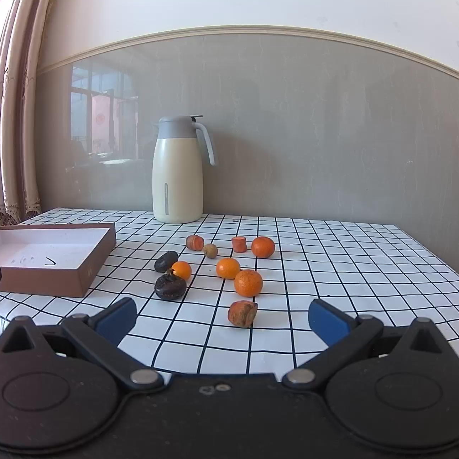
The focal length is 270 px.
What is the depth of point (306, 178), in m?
0.716
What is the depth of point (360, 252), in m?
0.514
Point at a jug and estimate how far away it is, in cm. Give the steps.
Location: (177, 162)
Edge pixels: (181, 223), (185, 115)
Size in pixels = √((185 − 181)² + (223 − 115)²) = 108 px
Physical size ≈ 27.1 cm
Depth = focal length × physical size ÷ size in pixels = 270 × 27.1 ÷ 108 = 67.8 cm
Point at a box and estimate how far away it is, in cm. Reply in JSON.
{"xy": [56, 260], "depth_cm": 44.0}
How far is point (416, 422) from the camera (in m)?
0.034
